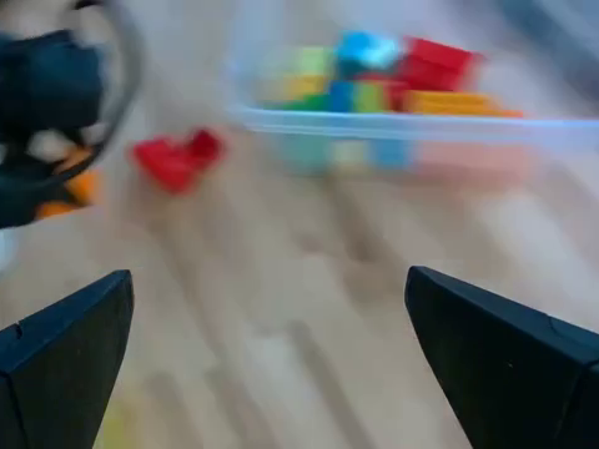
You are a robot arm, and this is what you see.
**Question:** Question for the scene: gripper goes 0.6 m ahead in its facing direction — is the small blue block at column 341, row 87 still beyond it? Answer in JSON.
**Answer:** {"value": false}

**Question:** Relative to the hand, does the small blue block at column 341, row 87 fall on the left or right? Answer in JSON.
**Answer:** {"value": "right"}

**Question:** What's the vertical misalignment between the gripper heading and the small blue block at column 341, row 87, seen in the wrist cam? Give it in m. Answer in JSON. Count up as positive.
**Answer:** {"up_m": 0.042}

